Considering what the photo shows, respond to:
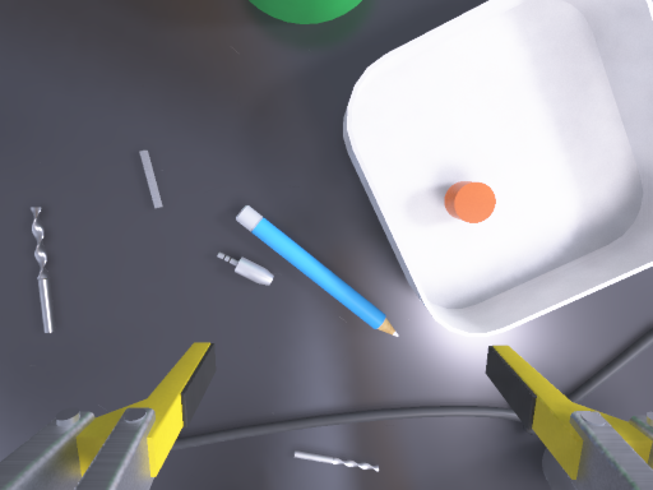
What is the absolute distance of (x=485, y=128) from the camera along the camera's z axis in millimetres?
229

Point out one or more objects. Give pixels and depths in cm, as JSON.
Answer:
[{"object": "tray", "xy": [523, 135], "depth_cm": 23.0}, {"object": "plug", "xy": [249, 269], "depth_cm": 23.7}, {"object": "marker", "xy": [314, 269], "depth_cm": 23.6}, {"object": "cap", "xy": [469, 202], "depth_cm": 21.8}]

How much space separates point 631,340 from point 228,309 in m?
0.27

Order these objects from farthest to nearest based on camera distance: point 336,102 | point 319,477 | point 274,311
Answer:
point 319,477
point 274,311
point 336,102

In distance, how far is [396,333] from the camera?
0.25 metres

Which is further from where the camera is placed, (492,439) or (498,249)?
(492,439)

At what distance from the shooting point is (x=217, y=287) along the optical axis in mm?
250

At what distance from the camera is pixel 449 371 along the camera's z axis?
261 millimetres

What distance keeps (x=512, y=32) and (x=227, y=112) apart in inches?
6.63

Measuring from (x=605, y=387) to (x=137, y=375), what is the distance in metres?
0.32

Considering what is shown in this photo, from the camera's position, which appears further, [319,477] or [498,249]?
[319,477]

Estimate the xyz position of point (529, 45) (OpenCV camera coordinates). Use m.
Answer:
(0.115, -0.113, 0.221)

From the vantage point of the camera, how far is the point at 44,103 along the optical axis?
0.23 meters

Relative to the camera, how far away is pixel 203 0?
0.22 meters

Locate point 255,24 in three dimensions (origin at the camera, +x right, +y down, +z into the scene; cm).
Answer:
(-4.0, -12.5, 22.1)

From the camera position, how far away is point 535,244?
0.24m

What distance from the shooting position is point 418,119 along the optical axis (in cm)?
22.8

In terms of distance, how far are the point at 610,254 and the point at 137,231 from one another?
28.7cm
